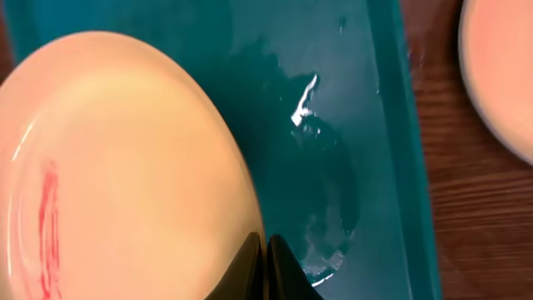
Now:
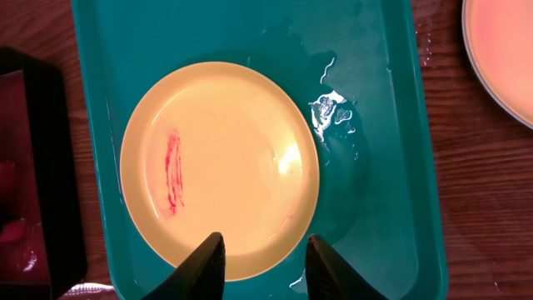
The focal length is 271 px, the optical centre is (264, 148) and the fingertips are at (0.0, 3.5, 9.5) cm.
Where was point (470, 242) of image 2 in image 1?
[466, 278]
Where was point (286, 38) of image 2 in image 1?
[261, 61]
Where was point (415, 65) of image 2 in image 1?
[406, 84]
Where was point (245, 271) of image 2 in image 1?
out of view
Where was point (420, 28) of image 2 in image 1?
[413, 46]
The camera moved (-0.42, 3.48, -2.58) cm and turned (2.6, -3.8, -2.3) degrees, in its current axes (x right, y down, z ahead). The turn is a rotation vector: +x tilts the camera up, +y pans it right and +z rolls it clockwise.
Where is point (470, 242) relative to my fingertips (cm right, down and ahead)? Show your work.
Match in image 1: (466, 278)
Lens distortion: small
With the camera's turn undone = (466, 278) rotated by (-2.6, 3.8, 2.3) degrees = (495, 310)
Disparity in y = 310 - 242 = 68 px
Pixels from centre = 310 - 148 = 162 px
Depth = (focal length · move down - pixels from centre · move ahead) / disparity = (271 · 3.48 - 162 · (-2.58)) / 68 = (943.08 - (-417.96)) / 68 = 1361.04 / 68 = 20.0 cm
Right of the camera ≈ 15.4 cm
Down from the camera ≈ 7.0 cm
Offset = (right, down, depth) - fingertips = (15.4, 7.0, 20.0) - (0.0, 3.5, 9.5) = (15.4, 3.5, 10.5) cm
If I closed now, would that point be between the fingertips? no
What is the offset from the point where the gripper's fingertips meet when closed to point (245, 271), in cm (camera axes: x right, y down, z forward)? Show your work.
Match in image 1: out of view, so can't triangulate
Depth ≈ 23.7 cm
Right of the camera = (x - centre x) · depth / focal length = (245 - 264) · 23.7 / 271 = -1.7 cm
Down from the camera = (y - centre y) · depth / focal length = (271 - 148) · 23.7 / 271 = 10.8 cm
Offset = (right, down, depth) - fingertips = (-1.7, 10.8, 23.7) - (0.0, 3.5, 9.5) = (-1.7, 7.3, 14.2) cm
If I closed now, would that point be between the fingertips? no
